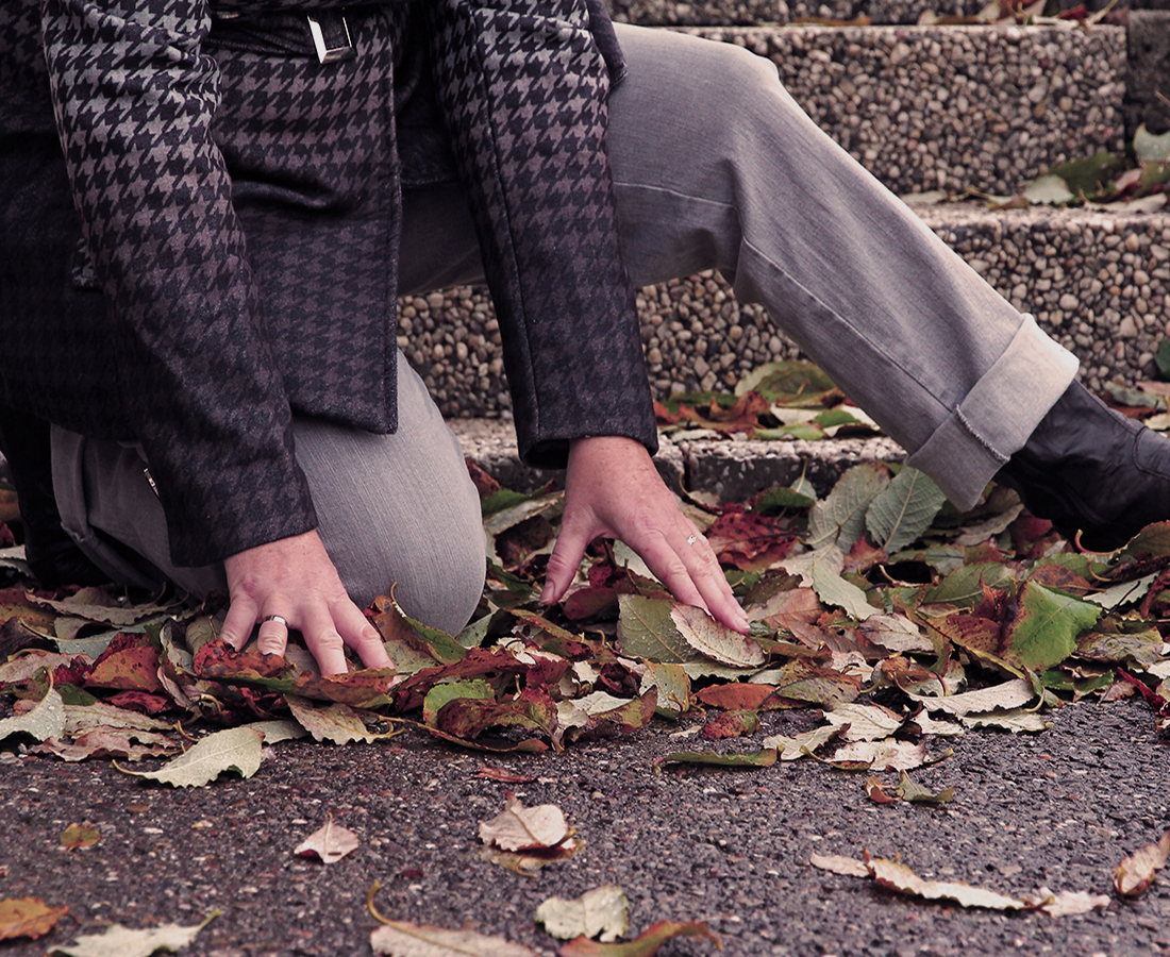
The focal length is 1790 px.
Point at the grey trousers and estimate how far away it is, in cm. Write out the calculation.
Location: (671, 221)
Edge pixels: (68, 530), (932, 235)
Size in pixels = sqrt((932 - 68)^2 + (530 - 235)^2) = 913 px
True size: about 70.6 cm
Depth = focal length * true size / size in pixels = 1790 * 70.6 / 913 = 138.4 cm
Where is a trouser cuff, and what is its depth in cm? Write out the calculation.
Location: (997, 416)
Edge pixels: (938, 486), (1055, 342)
Size in pixels = sqrt((1055 - 938)^2 + (486 - 342)^2) = 186 px
True size: about 14.2 cm
Depth = focal length * true size / size in pixels = 1790 * 14.2 / 186 = 136.7 cm
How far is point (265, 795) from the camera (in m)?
1.076
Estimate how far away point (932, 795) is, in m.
1.087
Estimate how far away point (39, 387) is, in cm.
130.0
